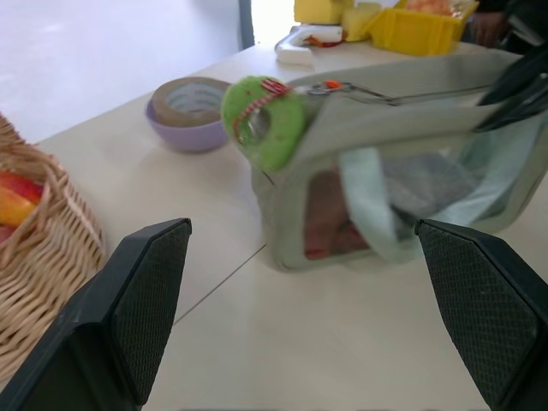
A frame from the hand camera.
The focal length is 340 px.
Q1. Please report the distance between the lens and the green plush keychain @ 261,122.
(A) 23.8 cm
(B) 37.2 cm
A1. A

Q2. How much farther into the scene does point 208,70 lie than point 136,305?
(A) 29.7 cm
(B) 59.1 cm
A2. B

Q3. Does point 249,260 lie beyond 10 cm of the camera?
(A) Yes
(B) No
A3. A

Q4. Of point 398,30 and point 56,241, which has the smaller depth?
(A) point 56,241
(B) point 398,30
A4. A

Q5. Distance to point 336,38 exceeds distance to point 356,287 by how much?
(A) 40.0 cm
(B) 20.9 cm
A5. A

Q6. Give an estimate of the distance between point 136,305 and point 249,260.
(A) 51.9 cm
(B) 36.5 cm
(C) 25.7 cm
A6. C

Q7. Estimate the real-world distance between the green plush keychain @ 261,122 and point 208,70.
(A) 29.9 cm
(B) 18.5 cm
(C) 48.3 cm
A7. C

